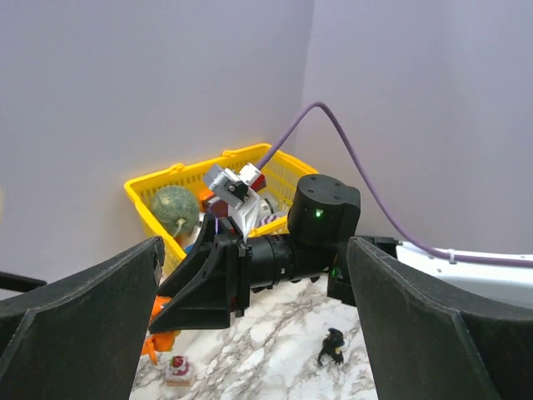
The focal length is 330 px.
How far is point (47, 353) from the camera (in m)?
0.073
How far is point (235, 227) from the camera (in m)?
0.344
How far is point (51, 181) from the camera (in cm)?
66.8
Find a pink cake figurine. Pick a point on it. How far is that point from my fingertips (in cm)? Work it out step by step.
Where the fingertips would meet: pixel (254, 245), depth ≈ 14.9 cm
Pink cake figurine: pixel (178, 375), depth ≈ 62.2 cm
Ahead = object depth - fingertip depth = 62.2 - 14.9 = 47.3 cm
Right of the fingertips ≈ -16.7 cm
Down from the fingertips ≈ 31.1 cm
Distance = √(ahead² + right² + down²) = √(47.3² + (-16.7)² + 31.1²) = 59.0 cm
